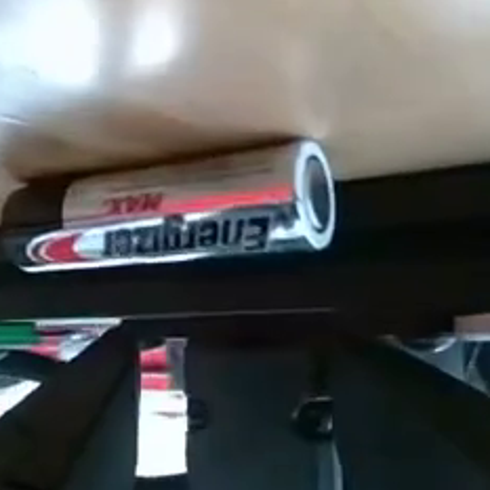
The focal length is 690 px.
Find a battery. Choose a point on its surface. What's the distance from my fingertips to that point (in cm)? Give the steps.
Where the fingertips would meet: pixel (246, 354), depth ≈ 10.9 cm
Battery: pixel (238, 205), depth ≈ 10.1 cm
Ahead = object depth - fingertip depth = 10.1 - 10.9 = -0.8 cm
Right of the fingertips ≈ -0.2 cm
Down from the fingertips ≈ -2.3 cm
Total distance = √(ahead² + right² + down²) = √((-0.8)² + (-0.2)² + (-2.3)²) = 2.4 cm
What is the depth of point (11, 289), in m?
0.147
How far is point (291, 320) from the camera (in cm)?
11.7
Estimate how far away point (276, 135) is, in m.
0.099
